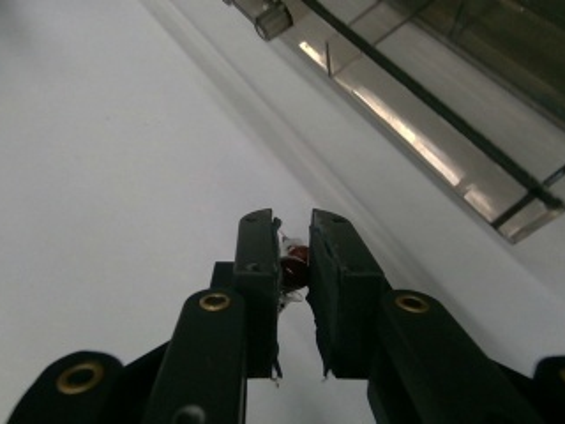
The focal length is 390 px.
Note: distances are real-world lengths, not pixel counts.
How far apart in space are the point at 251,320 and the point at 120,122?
0.495ft

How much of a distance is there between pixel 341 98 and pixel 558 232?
0.10 m

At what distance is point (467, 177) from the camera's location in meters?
0.15

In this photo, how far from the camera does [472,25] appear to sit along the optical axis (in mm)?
176

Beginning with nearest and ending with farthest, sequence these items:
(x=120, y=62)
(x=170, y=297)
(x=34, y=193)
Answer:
(x=170, y=297)
(x=34, y=193)
(x=120, y=62)

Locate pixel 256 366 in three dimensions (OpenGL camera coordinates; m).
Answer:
(-0.005, -0.030, -0.074)

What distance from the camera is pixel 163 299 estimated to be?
152 mm

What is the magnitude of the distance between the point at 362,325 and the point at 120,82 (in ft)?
0.60

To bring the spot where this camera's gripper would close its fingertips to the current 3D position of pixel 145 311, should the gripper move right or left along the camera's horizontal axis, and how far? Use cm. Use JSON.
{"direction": "left", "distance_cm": 5.5}

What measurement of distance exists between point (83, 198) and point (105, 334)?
0.07m

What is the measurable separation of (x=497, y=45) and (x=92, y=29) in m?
0.21

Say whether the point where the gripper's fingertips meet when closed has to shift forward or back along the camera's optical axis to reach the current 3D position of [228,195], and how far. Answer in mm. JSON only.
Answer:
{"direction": "forward", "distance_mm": 52}

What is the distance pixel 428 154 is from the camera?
159mm

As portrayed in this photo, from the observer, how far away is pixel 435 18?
181 millimetres

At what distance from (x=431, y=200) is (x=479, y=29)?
85 mm

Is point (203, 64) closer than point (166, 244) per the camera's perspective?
No

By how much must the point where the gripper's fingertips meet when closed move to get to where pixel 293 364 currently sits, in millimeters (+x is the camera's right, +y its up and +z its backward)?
(4, -48, -25)

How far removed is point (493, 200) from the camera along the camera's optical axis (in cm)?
14.9

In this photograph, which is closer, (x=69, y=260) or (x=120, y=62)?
(x=69, y=260)

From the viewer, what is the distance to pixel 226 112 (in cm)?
18.0

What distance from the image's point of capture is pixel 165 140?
0.18 metres

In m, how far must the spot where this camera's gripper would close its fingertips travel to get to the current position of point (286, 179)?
0.06

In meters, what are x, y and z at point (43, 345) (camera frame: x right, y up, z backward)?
(-0.099, -0.055, -0.151)

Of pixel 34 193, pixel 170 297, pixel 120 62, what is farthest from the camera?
pixel 120 62

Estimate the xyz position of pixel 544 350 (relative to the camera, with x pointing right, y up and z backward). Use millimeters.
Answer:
(84, -45, -130)

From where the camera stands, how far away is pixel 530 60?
0.545 ft
